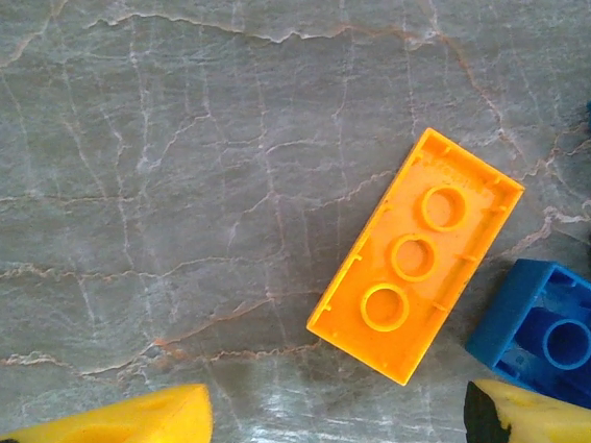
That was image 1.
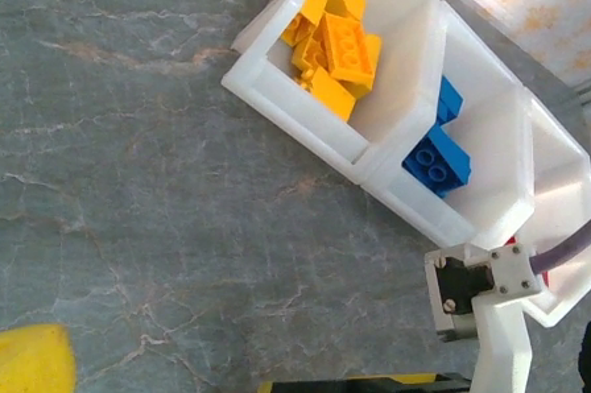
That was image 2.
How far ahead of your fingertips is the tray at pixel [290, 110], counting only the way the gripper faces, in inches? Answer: 9.6 in
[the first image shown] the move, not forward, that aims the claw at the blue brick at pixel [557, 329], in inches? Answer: 2.4 in to the right and 0.1 in up
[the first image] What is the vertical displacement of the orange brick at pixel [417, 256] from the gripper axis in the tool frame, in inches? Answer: 0.8 in up
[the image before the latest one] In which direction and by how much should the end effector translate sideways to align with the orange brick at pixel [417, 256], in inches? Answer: 0.9 in to the right
